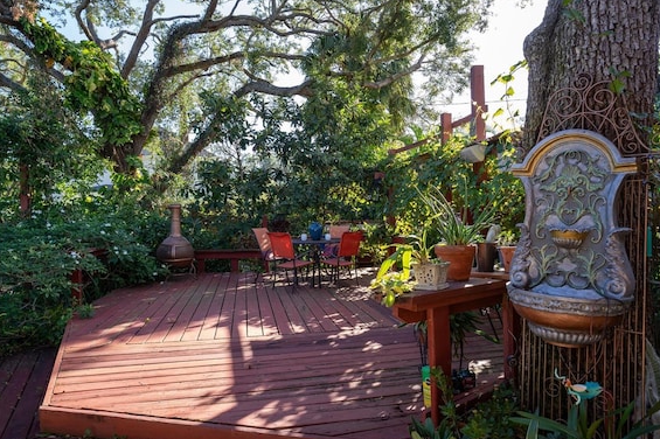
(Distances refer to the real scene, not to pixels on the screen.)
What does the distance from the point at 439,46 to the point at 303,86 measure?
3527mm

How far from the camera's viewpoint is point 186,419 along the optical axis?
7.58 feet

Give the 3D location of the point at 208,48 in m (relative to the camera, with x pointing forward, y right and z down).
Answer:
(12.85, -3.51, -4.96)

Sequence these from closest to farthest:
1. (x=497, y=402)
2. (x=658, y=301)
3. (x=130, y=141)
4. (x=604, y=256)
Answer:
1. (x=604, y=256)
2. (x=497, y=402)
3. (x=658, y=301)
4. (x=130, y=141)

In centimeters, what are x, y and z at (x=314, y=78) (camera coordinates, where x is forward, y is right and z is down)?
(841, -29, -269)

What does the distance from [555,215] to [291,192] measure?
18.8 feet

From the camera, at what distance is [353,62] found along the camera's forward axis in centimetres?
949

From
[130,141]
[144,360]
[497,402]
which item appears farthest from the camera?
[130,141]

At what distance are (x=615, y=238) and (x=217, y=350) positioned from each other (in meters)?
2.73

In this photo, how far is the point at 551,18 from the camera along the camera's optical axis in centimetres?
200

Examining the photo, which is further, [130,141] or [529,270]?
[130,141]

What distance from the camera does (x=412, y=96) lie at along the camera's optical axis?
13.0 m

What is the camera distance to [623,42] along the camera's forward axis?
1.82m

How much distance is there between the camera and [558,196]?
1.82m

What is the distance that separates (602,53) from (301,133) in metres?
6.03

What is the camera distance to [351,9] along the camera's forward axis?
986 cm

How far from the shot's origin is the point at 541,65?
80.7 inches

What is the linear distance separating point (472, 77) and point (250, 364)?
13.7ft

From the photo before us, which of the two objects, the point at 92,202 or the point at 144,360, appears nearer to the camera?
the point at 144,360

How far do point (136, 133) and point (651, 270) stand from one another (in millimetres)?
9109

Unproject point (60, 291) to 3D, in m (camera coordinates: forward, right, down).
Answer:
(4.25, -2.56, 0.68)

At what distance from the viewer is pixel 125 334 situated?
12.5 ft

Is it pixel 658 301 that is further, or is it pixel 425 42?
pixel 425 42
